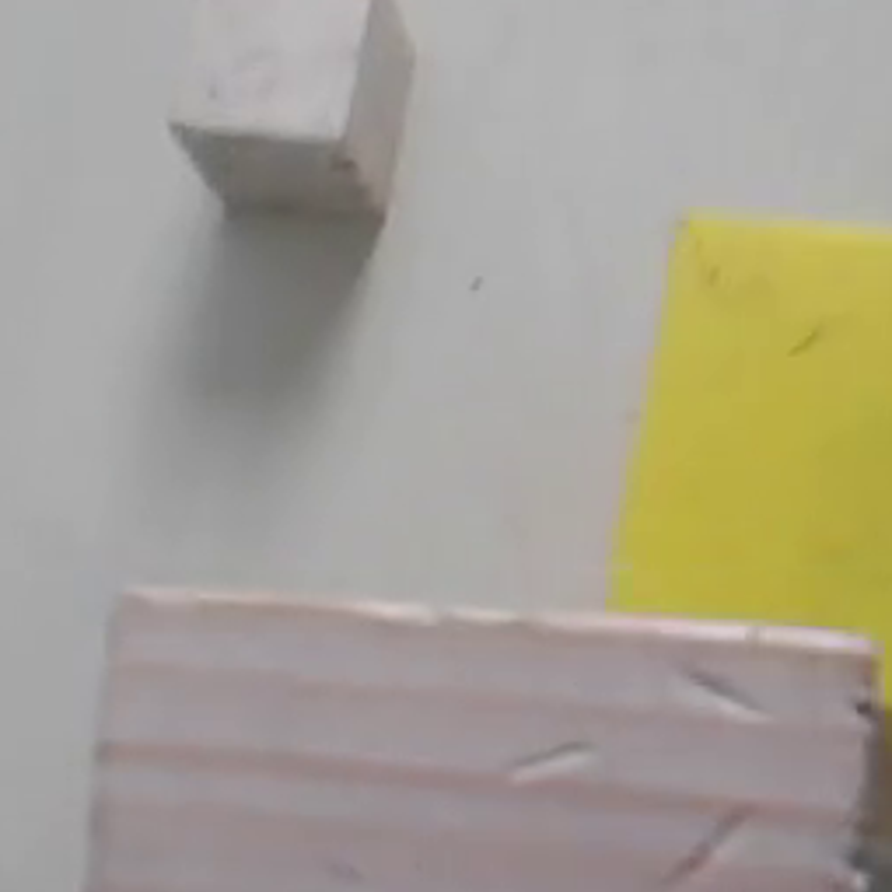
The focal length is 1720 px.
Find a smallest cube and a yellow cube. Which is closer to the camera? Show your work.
Smallest cube: at (299, 85), depth ≈ 35.3 cm
Yellow cube: at (879, 446), depth ≈ 21.7 cm
Compare the depths: 21.7 < 35.3
Answer: yellow cube
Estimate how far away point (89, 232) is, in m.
0.40
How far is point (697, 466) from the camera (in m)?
0.22
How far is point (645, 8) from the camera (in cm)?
38.3
